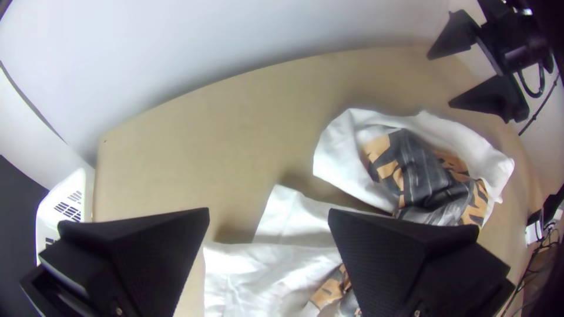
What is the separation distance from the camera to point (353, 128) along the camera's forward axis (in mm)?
271

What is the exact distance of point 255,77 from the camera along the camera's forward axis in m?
0.41

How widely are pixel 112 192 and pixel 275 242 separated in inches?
12.80

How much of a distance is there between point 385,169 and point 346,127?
8.2 cm

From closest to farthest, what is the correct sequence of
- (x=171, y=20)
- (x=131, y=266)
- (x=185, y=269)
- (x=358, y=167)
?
(x=131, y=266) → (x=185, y=269) → (x=358, y=167) → (x=171, y=20)

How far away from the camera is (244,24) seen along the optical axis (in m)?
0.47

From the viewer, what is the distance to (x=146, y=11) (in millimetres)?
340

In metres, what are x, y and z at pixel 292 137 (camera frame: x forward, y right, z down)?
(0.321, 0.039, -0.040)

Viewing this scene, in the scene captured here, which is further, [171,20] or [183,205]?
[171,20]

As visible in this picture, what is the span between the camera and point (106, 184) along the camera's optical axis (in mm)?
321

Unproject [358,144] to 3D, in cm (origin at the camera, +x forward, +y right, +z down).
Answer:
(26.1, 12.5, -2.5)

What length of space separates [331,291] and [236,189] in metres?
0.19

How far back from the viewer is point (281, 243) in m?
0.24

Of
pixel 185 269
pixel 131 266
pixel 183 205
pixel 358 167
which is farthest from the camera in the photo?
pixel 183 205

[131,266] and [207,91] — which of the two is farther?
[207,91]

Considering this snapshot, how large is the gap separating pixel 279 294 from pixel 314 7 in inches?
27.08

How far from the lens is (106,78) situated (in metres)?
0.44

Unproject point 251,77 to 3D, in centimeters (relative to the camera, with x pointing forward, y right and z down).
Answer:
(40.8, -3.6, -18.2)

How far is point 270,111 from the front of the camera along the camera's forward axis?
1.157 feet

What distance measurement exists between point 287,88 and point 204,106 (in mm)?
169

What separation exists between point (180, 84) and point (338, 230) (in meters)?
0.64

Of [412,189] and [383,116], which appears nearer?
[412,189]

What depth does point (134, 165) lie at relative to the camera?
333 millimetres
